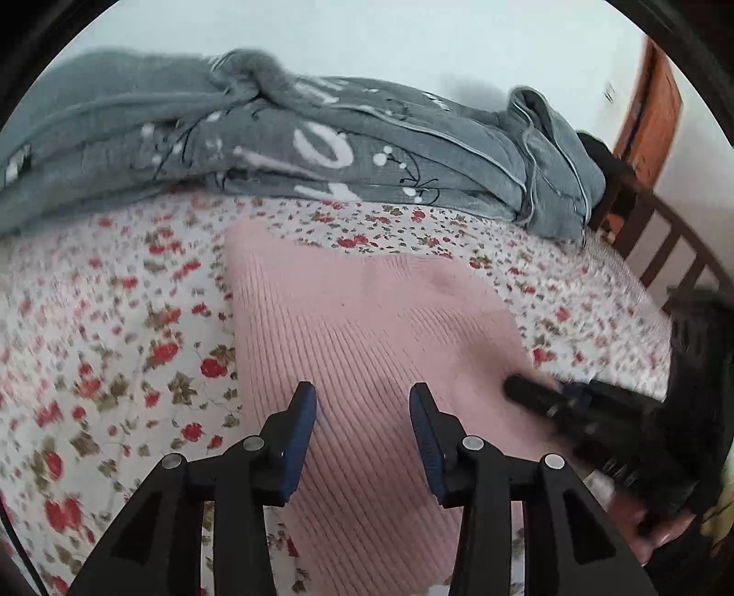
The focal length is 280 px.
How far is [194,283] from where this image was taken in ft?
0.747

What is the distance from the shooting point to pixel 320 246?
31.6cm

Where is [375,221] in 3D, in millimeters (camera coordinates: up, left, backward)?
(138, -18, -385)

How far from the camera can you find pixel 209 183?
34.1cm

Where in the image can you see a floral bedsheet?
[114, 321]

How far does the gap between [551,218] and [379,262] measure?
51.9 cm

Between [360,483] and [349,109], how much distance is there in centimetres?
46.4

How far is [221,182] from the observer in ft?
1.109

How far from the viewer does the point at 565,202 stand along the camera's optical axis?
0.479 m

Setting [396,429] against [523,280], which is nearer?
[396,429]

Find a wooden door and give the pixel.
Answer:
(651, 114)

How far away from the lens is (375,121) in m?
0.360

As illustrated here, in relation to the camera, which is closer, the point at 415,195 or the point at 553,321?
the point at 553,321

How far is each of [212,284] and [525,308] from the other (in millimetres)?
341

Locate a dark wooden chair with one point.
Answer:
[664,256]

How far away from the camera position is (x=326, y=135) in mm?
340

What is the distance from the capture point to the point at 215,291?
22.6 centimetres

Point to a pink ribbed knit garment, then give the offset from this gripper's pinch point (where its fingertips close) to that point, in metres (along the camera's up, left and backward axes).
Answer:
[367, 330], offset (0.027, -0.003, -0.042)

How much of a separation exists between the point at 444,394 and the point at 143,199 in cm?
47.3

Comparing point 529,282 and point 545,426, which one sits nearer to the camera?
point 545,426

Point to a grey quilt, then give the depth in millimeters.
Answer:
[367, 151], 372 millimeters

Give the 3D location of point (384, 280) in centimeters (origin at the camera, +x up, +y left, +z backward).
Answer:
(3.0, -1.8, -22.2)
